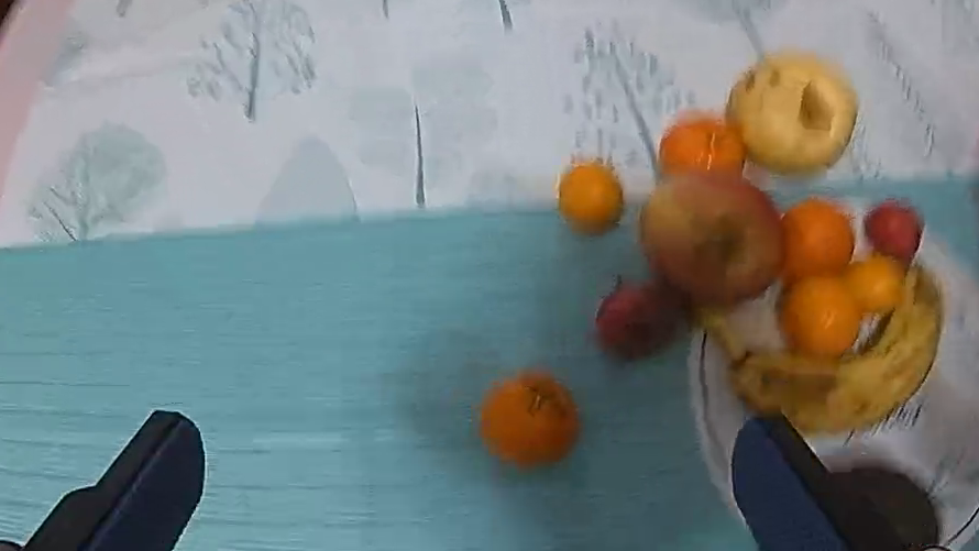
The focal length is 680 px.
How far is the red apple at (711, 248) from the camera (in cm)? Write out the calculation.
Physical size ≈ 5.7 cm
Opposite edges: (711, 173), (711, 305)
Size in pixels = 305 - 173 = 132 px
Distance = focal length × physical size / size in pixels = 680 × 5.7 / 132 = 29.4 cm
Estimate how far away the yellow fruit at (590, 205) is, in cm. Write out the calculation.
Physical size ≈ 3.5 cm
Opposite edges: (590, 162), (590, 234)
Size in pixels = 234 - 162 = 72 px
Distance = focal length × physical size / size in pixels = 680 × 3.5 / 72 = 33.1 cm
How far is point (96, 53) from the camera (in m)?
0.428
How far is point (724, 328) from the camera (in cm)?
29.7
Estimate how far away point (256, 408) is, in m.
0.302
